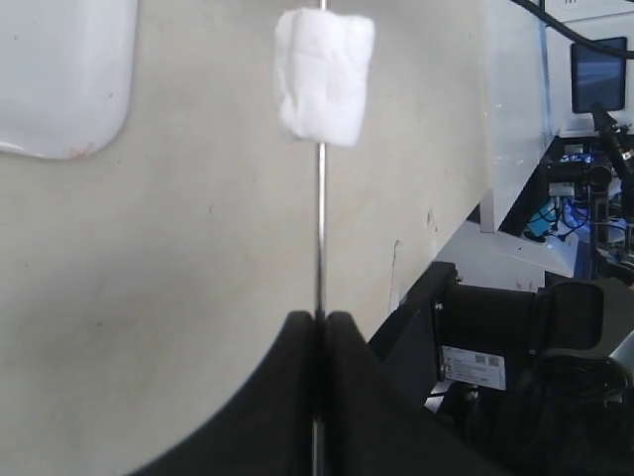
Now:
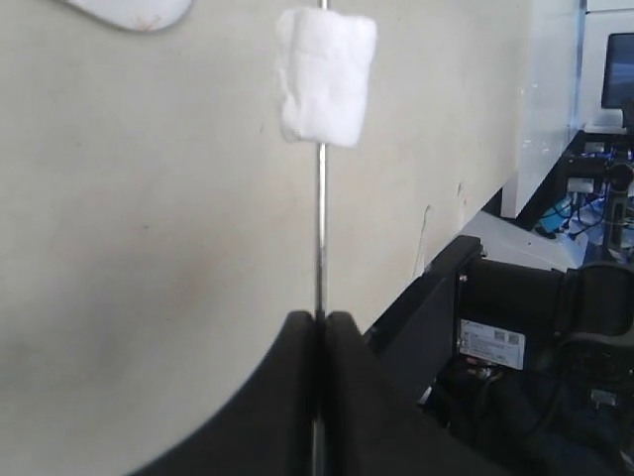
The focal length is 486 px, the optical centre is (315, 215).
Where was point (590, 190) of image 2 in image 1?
[572, 193]
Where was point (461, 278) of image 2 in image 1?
[436, 306]
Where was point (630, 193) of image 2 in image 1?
[610, 193]
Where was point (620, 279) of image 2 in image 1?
[587, 293]
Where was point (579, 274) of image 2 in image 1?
[549, 292]
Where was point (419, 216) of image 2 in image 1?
[388, 253]
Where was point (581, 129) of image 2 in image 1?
[557, 134]
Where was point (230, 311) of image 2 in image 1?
[197, 383]
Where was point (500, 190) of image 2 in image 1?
[477, 207]
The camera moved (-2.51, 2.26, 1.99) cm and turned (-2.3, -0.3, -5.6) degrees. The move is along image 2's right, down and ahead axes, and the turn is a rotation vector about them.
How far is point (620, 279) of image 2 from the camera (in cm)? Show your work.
Same point in image 1: (587, 293)
Lens distortion: small
Corrected for the turn = (587, 293) rotated by (2.3, 0.3, 5.6) degrees = (581, 299)
Shift in x = 581 − 620 = -39 px
Pixels from centre = 581 − 315 = 266 px
Depth = (focal length × move right − pixels from centre × move ahead) / shift = (486 × (-2.51) − 266 × 1.99) / (-39) = (-1219.86 − 529.34) / (-39) = -1749.2 / (-39) = 44.9 cm
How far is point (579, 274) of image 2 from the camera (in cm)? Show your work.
Same point in image 1: (549, 292)
Lens distortion: small
Corrected for the turn = (549, 292) rotated by (2.3, 0.3, 5.6) degrees = (543, 295)
Shift in x = 543 − 579 = -36 px
Pixels from centre = 543 − 315 = 228 px
Depth = (focal length × move right − pixels from centre × move ahead) / shift = (486 × (-2.51) − 228 × 1.99) / (-36) = (-1219.86 − 453.72) / (-36) = -1673.58 / (-36) = 46.5 cm
